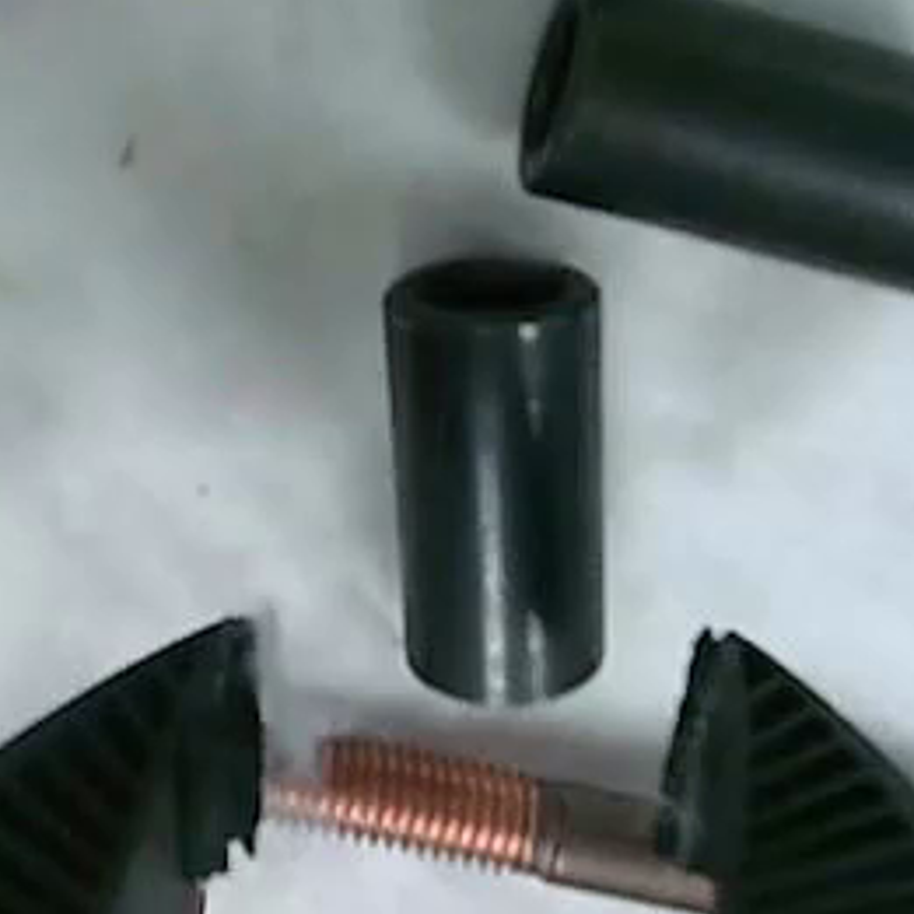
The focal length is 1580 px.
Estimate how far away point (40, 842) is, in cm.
10.2
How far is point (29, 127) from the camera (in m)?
0.13
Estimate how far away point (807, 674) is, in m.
0.16
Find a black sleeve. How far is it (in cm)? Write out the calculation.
Pixel: (495, 478)
Edges: (491, 256), (497, 705)
Size in pixels = √((497 − 491)² + (705 − 256)²) = 449 px
Physical size ≈ 3.8 cm
Depth = focal length × physical size / size in pixels = 1580 × 3.8 / 449 = 13.4 cm
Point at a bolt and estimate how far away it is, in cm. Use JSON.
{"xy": [407, 803], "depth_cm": 14.7}
